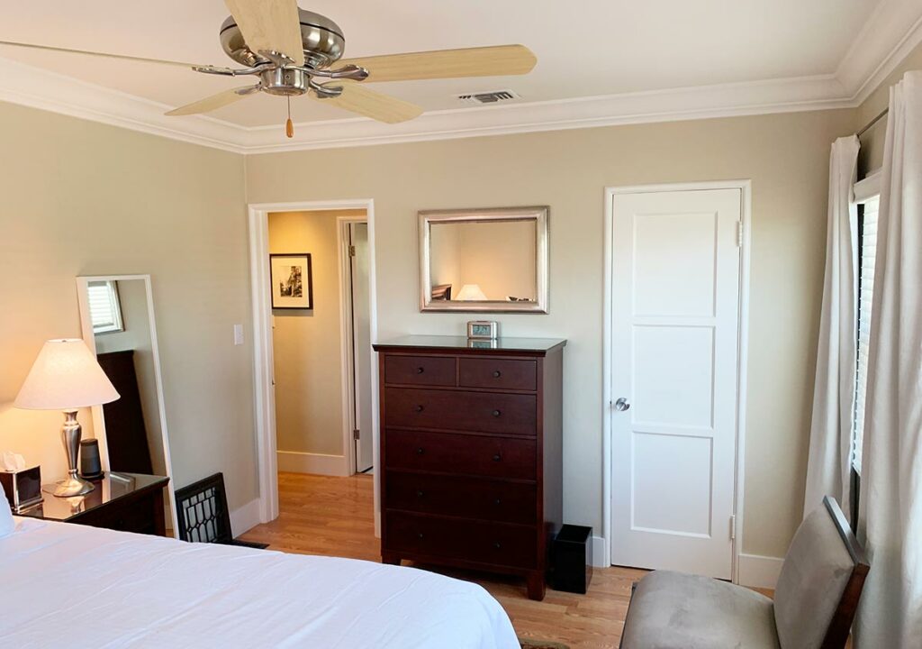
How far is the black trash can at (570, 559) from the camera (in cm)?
352.3
